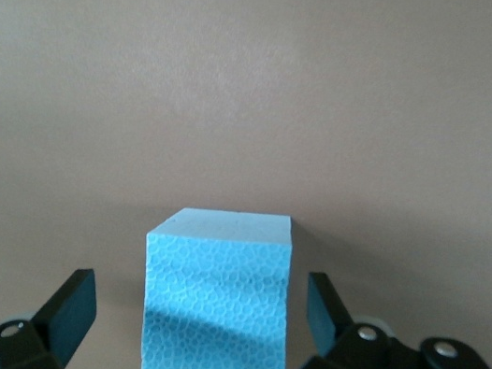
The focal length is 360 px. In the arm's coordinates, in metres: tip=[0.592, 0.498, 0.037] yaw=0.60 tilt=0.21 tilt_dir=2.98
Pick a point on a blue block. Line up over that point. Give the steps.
Blue block: pixel (218, 291)
Where the gripper would land: (204, 279)
Offset right in the picture: about 0.009 m
Offset up in the picture: about 0.003 m
Picture right, in the arm's axes = (cos(yaw), sin(yaw)) = (cos(0.60), sin(0.60)) = (0.825, 0.565)
Picture up, in the arm's axes = (-sin(yaw), cos(yaw)) = (-0.565, 0.825)
Move = offset right * picture right + offset up * picture up = 0.009 * (0.825, 0.565) + 0.003 * (-0.565, 0.825) = (0.006, 0.008) m
Target = tip + move = (0.592, 0.498) + (0.006, 0.008) = (0.598, 0.506) m
Length of the move = sqrt(0.006^2 + 0.008^2) = 0.010 m
Lined up before the move (within 0.02 m)? 0.010 < 0.02, so yes
